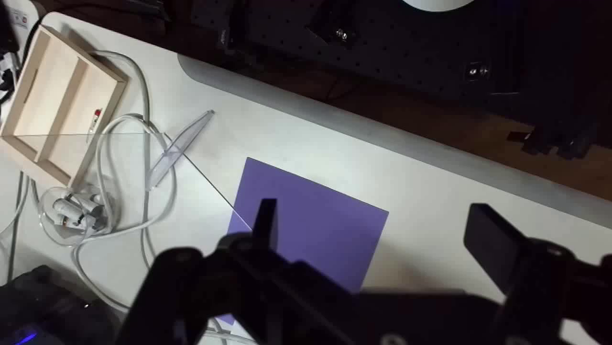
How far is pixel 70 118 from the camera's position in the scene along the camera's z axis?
2.284ft

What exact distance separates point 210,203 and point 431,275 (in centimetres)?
40.2

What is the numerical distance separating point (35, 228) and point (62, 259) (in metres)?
0.094

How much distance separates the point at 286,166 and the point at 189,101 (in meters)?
0.211

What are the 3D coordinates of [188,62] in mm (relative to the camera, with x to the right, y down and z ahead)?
(-208, -195, 610)

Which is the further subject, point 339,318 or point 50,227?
point 50,227

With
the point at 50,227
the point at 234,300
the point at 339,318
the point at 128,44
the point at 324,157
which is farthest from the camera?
the point at 50,227

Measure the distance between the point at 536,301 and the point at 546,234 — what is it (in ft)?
1.676

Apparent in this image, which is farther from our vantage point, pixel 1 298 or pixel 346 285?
pixel 1 298

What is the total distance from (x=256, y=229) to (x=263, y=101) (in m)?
0.480

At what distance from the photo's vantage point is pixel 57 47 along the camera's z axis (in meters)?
0.673

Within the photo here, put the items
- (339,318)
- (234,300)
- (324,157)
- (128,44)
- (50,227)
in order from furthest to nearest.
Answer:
(50,227)
(128,44)
(324,157)
(234,300)
(339,318)

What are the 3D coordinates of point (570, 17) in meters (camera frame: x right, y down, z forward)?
(0.341, -0.203, 0.457)

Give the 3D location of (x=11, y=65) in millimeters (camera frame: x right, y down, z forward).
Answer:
(-599, -219, 711)

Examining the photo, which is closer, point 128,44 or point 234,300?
point 234,300

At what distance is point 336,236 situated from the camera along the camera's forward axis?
0.591m

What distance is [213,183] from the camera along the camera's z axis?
637 millimetres

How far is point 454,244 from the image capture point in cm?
54.2

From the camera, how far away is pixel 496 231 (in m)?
0.135

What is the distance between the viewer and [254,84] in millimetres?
585

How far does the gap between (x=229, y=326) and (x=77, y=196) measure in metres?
0.384

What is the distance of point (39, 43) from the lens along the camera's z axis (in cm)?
66.5

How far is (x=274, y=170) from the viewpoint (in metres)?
0.601
